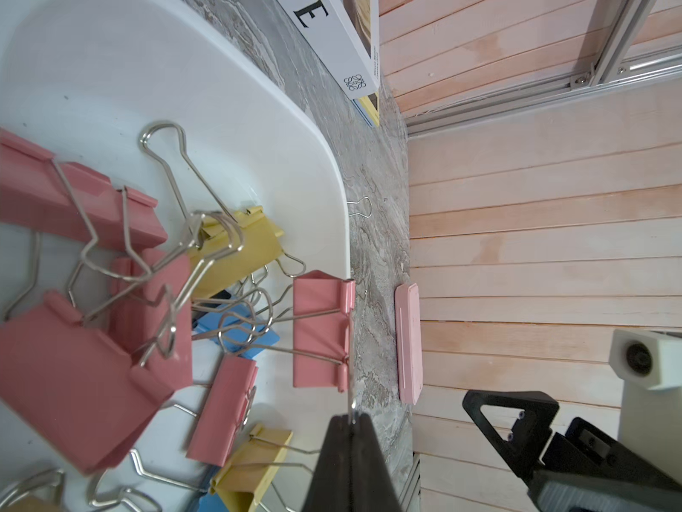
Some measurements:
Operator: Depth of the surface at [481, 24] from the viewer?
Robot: 46.1 centimetres.
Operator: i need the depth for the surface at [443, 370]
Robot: 63.5 centimetres.
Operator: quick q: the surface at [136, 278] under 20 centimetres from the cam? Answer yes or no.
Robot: Yes.
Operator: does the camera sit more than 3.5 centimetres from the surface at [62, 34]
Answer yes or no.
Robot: Yes.
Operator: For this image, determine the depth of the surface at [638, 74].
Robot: 49.9 centimetres.
